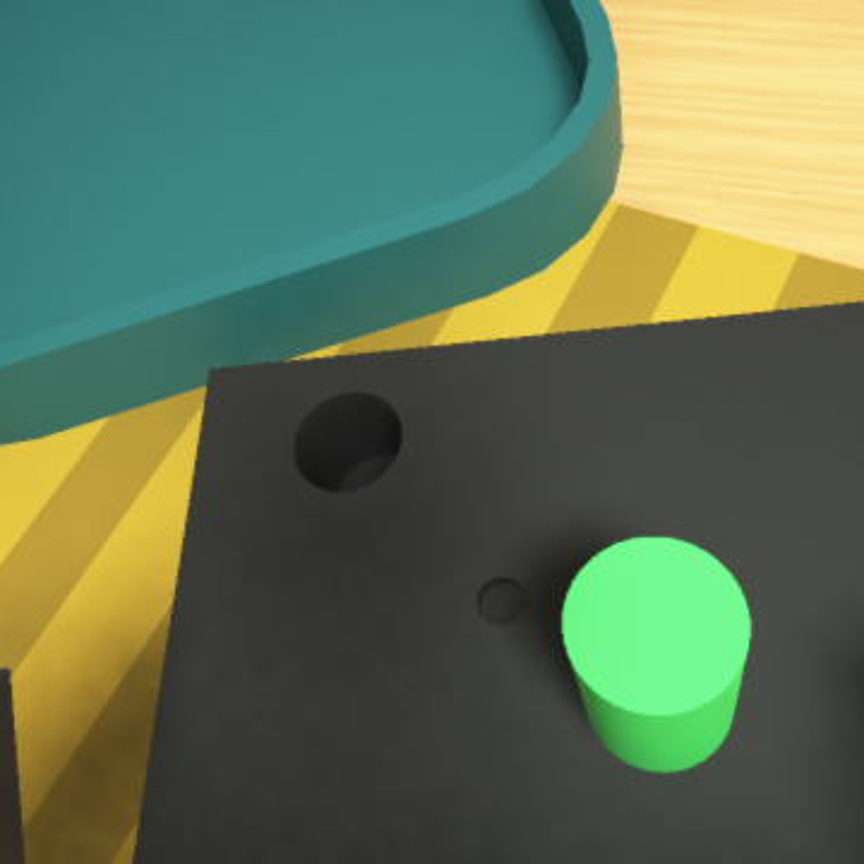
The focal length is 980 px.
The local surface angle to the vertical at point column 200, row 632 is 90 deg.
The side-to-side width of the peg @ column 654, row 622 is 2 cm.
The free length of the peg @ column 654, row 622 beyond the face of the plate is 4 cm.
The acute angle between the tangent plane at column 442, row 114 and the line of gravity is 90 deg.
